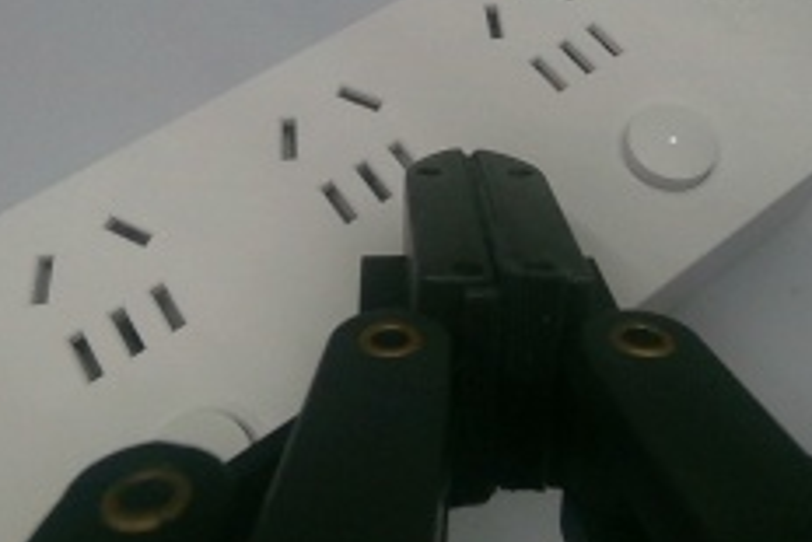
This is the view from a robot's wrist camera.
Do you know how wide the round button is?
1.4 centimetres
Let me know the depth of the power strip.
11.3 centimetres
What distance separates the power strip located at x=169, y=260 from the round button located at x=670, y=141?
8.0 centimetres
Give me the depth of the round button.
12.1 centimetres
